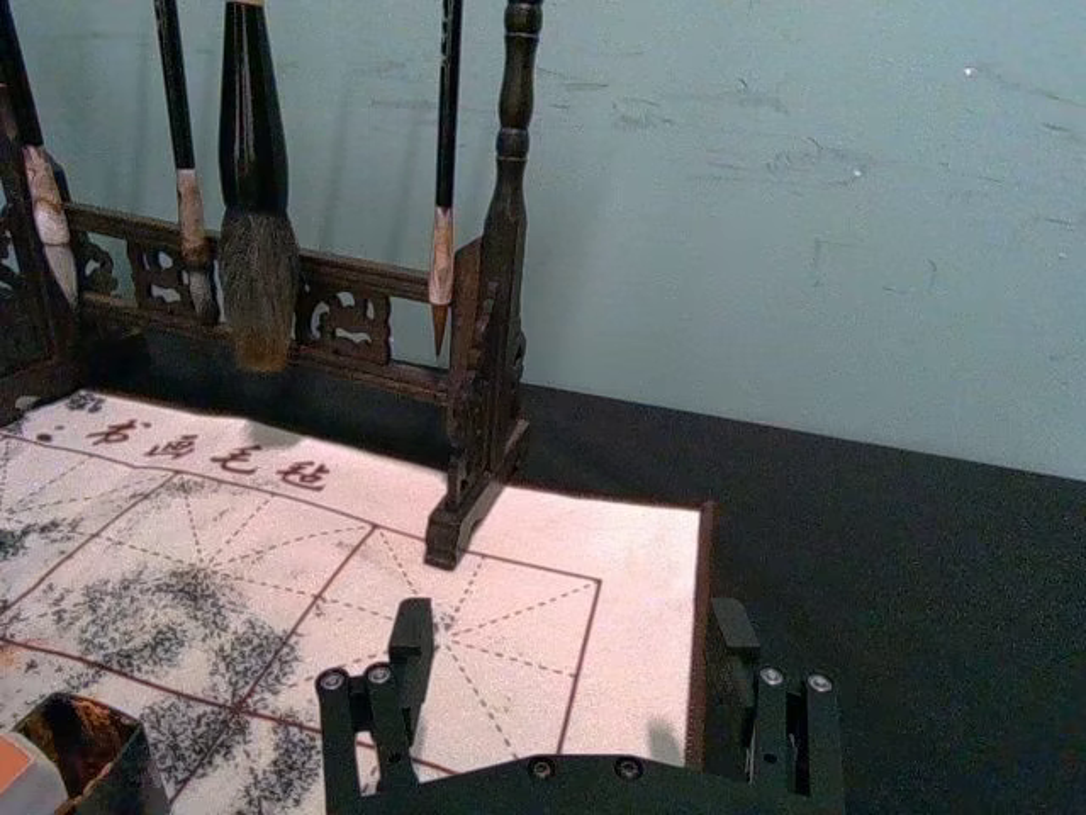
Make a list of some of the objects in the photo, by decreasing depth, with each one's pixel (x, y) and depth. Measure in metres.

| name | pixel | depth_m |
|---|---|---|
| calligraphy brush | [51, 224] | 0.312 |
| dark wooden brush rack | [343, 311] | 0.299 |
| calligraphy brush | [197, 262] | 0.296 |
| calligraphy brush | [258, 248] | 0.267 |
| calligraphy brush | [440, 291] | 0.264 |
| white calligraphy felt mat | [192, 576] | 0.257 |

